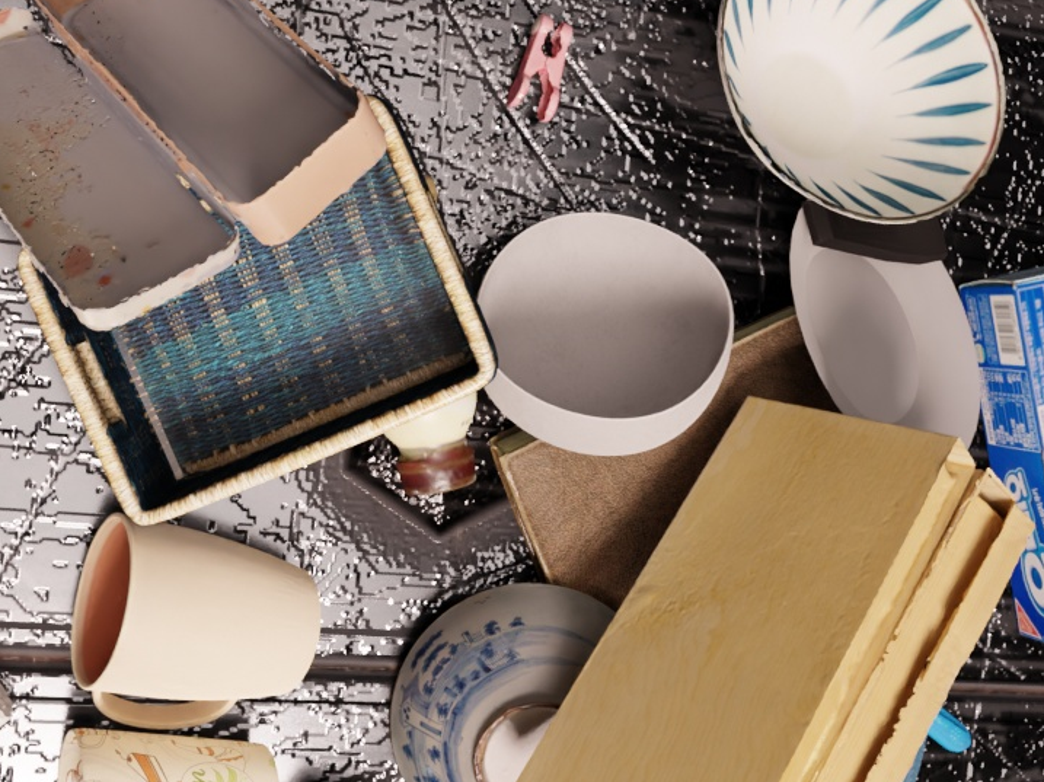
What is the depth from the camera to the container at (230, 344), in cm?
63.4
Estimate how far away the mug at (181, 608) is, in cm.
65.8
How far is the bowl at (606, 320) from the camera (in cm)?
70.1
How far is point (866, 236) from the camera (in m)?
0.761
